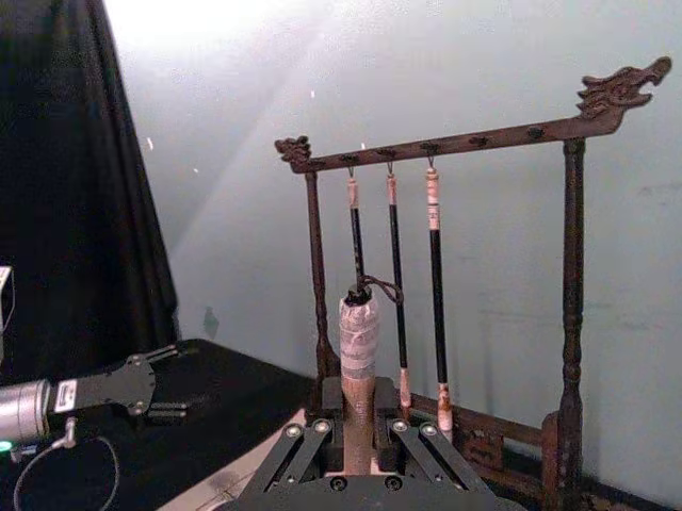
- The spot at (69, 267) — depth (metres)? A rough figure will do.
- 0.92 metres
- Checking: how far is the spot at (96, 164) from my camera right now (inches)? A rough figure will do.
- 38 inches
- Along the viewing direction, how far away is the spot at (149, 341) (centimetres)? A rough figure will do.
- 100 centimetres
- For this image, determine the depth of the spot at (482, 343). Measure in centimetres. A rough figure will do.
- 48 centimetres
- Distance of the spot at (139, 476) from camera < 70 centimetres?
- yes
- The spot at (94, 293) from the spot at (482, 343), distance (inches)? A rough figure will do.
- 34 inches
